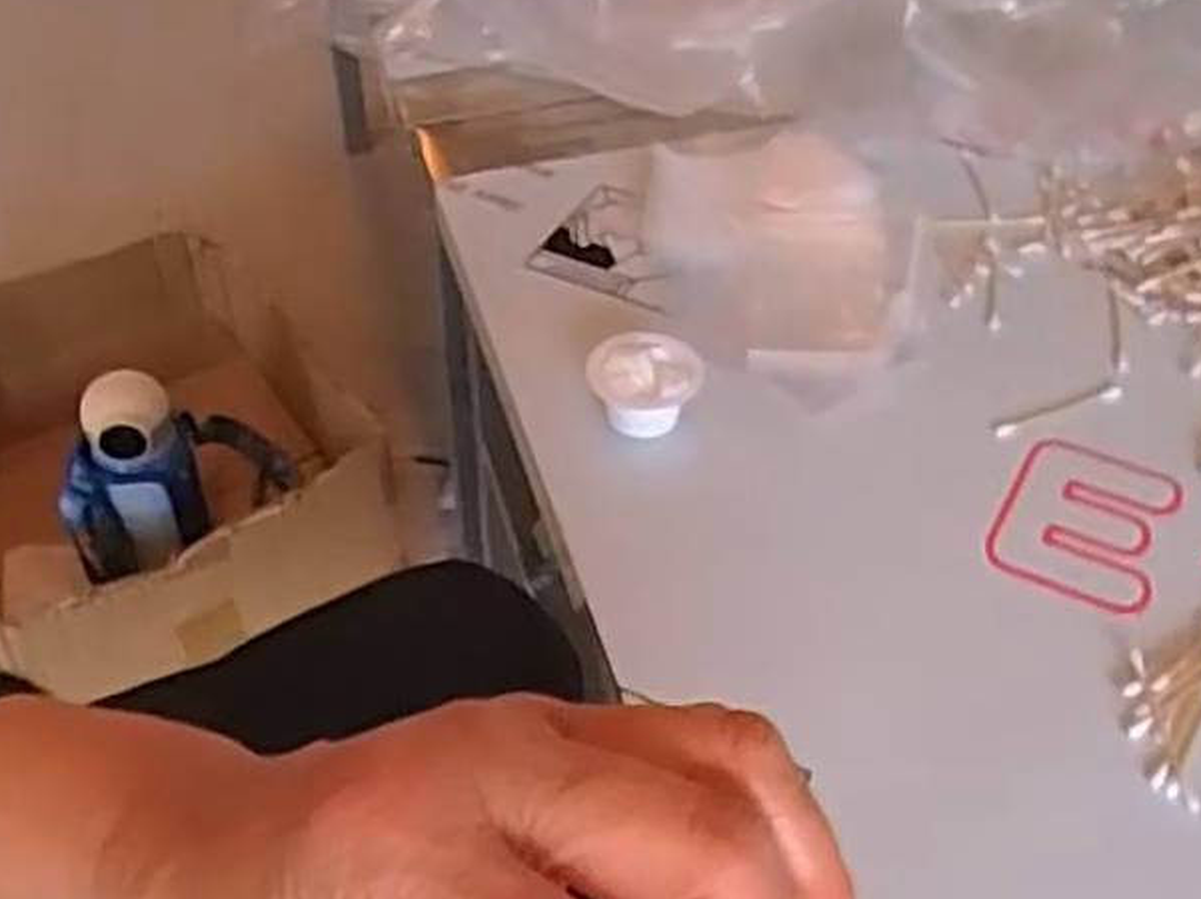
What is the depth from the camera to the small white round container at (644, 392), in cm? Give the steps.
Opposite edges: (584, 376), (704, 376)
Physical size parallel to the image plane ≈ 5.9 cm
Size in the image = 704 - 584 = 120 px
Focal length ≈ 1360 px
Distance from the camera = focal length * physical size / size in the image = 1360 * 5.9 / 120 = 66.9 cm
